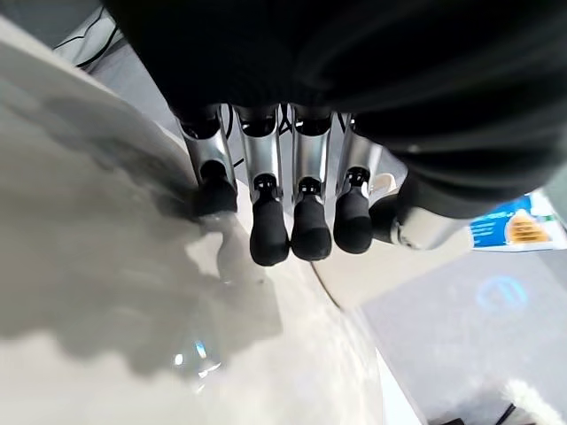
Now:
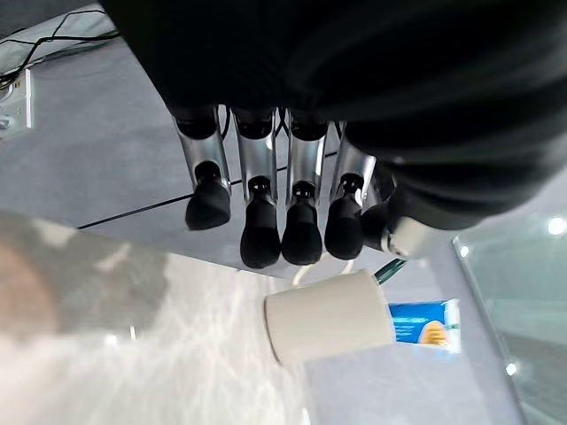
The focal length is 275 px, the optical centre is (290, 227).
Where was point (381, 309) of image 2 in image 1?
hidden
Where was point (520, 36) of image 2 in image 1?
on the gripper
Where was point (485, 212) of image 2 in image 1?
on the gripper
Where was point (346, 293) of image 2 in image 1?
hidden
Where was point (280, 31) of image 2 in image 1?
on the gripper
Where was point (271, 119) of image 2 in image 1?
on the gripper
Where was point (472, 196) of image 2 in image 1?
on the gripper
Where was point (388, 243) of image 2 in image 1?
on the gripper
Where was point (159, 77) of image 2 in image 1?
on the gripper
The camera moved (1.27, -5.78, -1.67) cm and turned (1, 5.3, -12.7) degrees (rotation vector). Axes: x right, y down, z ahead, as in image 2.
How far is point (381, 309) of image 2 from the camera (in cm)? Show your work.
In image 1: hidden, so can't triangulate
Depth ≈ 29.0 cm
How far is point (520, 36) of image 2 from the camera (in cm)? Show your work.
In image 1: it moves with the camera, so can't triangulate
Depth ≈ 3.9 cm
